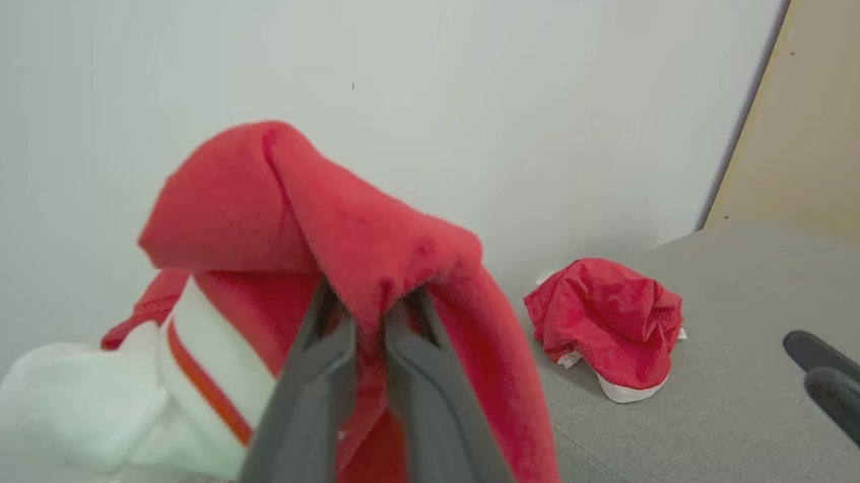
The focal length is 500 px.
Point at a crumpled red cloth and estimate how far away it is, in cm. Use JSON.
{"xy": [606, 323], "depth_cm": 54.1}
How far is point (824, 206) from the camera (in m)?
1.310
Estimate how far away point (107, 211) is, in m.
0.531
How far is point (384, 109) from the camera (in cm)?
69.4
